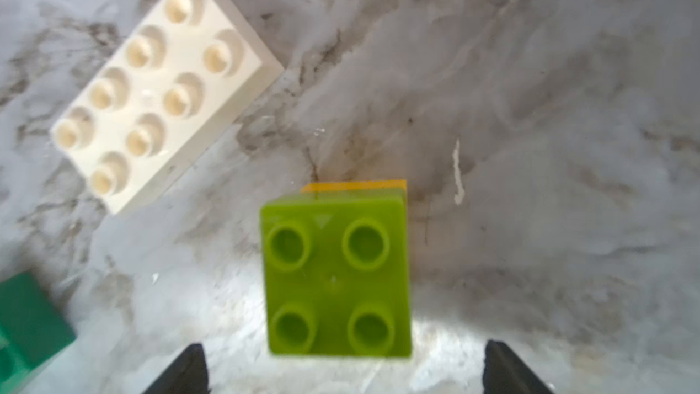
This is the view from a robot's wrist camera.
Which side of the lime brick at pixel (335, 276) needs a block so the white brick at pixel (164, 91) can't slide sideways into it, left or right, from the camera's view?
Left

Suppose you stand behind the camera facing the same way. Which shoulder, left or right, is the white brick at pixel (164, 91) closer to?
Left

